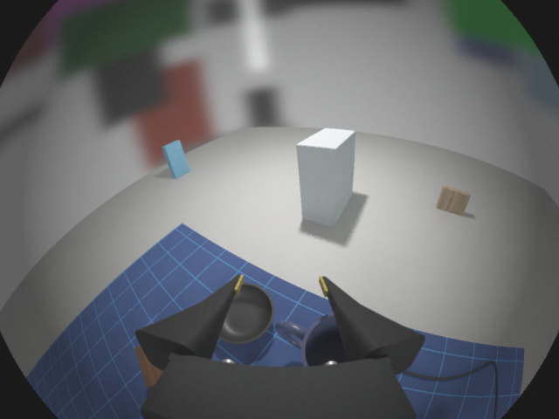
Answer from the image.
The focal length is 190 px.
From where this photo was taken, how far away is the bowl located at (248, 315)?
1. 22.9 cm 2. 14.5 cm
1
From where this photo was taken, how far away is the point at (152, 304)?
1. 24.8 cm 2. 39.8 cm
1
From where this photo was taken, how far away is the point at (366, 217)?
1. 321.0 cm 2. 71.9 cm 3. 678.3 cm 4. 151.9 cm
4
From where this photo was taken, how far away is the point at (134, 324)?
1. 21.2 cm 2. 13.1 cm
1
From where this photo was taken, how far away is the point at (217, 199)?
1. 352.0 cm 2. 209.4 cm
2
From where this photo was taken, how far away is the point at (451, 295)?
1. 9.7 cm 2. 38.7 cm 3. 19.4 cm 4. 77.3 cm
4
